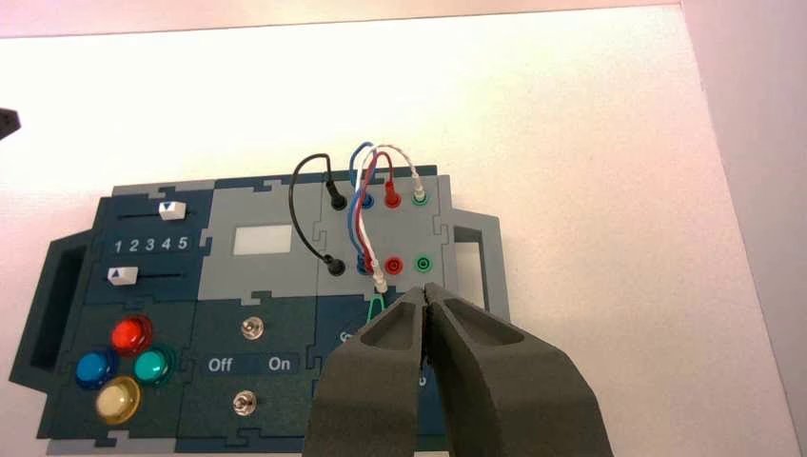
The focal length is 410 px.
would one of the coloured buttons be more than 1.4 cm across
Answer yes or no.
Answer:
yes
For this image, determine the depth of the top slider near (172, 210).
Answer:
33.7 cm
What's the depth of the coloured buttons in this frame?
Answer:
30.7 cm
